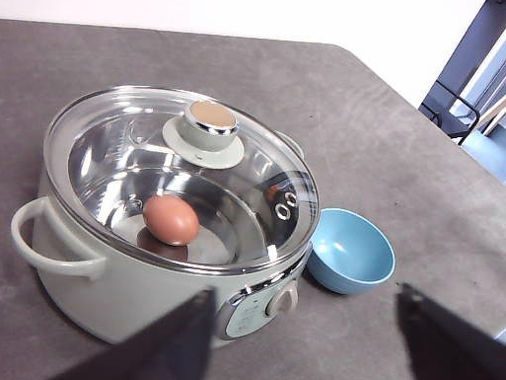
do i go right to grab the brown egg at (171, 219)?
No
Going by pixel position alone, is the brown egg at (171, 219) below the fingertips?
No
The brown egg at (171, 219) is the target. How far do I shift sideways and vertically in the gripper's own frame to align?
Left by 12.6 cm; down by 8.3 cm
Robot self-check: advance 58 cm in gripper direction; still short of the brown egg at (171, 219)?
No
